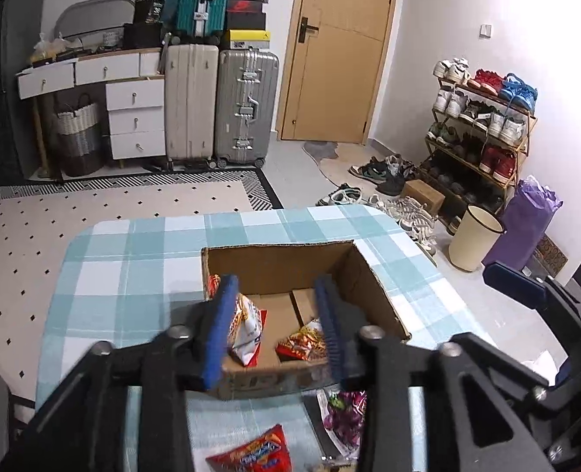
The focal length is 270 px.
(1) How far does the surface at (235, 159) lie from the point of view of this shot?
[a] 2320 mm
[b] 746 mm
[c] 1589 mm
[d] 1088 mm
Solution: c
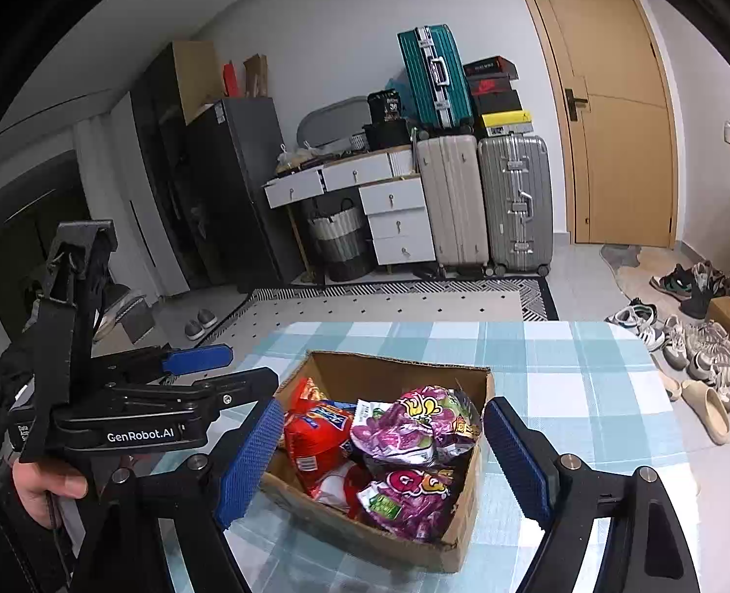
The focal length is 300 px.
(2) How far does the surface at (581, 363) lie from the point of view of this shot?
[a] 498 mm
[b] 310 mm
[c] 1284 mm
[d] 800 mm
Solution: b
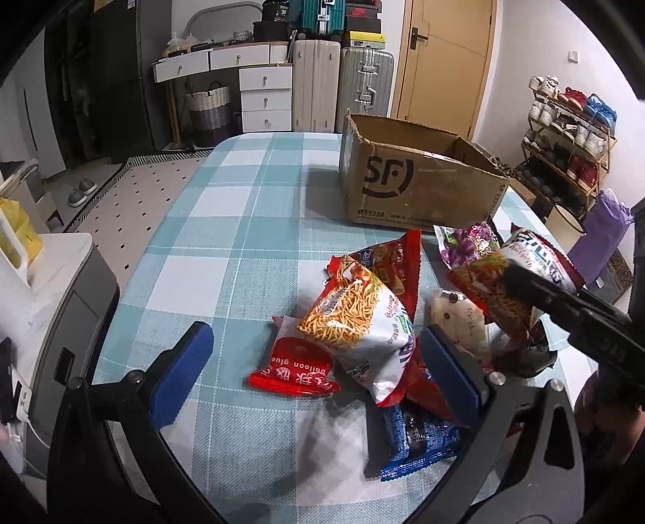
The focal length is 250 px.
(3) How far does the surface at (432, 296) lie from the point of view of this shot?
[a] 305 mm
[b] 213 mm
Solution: b
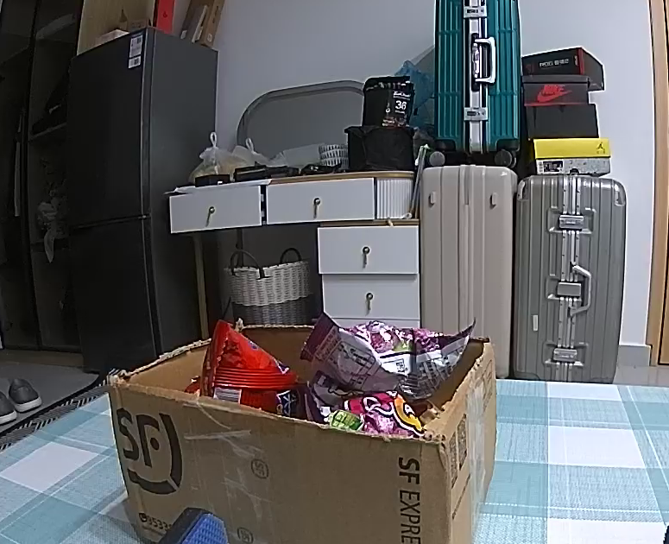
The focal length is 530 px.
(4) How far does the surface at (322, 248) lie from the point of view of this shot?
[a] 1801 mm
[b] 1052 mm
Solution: a
